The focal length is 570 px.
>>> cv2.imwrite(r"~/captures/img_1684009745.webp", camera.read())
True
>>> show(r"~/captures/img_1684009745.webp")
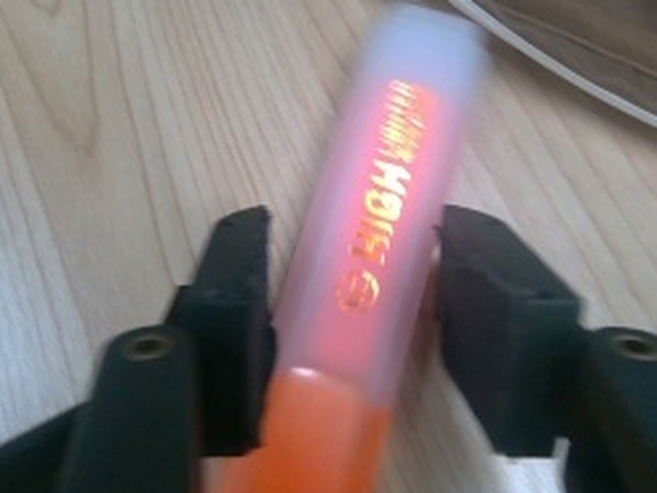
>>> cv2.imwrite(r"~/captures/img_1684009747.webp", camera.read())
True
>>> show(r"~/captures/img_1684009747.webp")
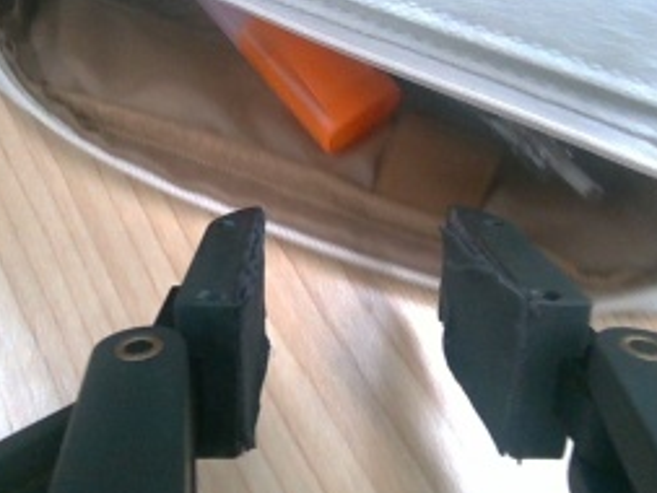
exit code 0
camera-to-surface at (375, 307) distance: 14.0 cm.
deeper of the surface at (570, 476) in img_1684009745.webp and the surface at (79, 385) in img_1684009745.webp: The surface at (79, 385) in img_1684009745.webp.
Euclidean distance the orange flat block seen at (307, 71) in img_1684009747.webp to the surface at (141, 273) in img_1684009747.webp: 6.8 cm.
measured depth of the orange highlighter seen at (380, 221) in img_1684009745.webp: 9.1 cm.
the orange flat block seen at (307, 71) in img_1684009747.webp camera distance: 14.5 cm.
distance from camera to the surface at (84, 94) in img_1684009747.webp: 15.3 cm.
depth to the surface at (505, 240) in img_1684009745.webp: 8.4 cm.
